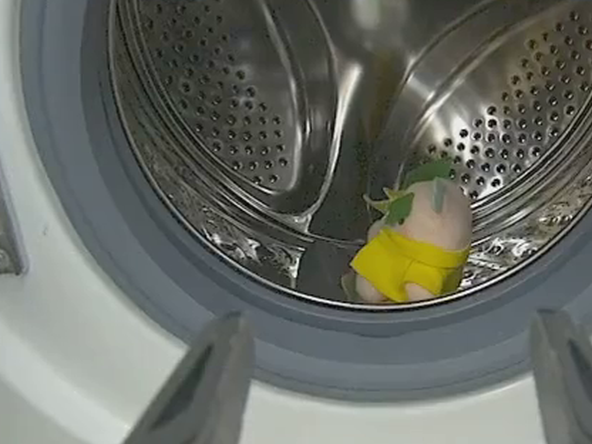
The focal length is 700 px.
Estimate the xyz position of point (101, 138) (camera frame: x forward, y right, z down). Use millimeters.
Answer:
(381, -98, -41)

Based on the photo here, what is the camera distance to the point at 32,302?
1.330 ft

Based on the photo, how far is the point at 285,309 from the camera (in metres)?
0.467

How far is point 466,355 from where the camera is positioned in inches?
15.32

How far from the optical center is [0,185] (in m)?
0.374

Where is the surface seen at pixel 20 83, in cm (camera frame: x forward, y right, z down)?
(35.7, -12.8, -6.4)

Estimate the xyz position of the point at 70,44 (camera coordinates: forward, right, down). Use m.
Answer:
(0.345, -0.101, -0.079)

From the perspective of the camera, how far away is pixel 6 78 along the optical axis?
0.357 m

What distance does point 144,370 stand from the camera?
0.419 meters

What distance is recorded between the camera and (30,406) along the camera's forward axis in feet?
1.348

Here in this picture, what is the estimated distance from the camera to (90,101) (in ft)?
1.201

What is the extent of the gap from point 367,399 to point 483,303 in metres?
0.097

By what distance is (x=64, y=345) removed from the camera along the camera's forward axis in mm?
416
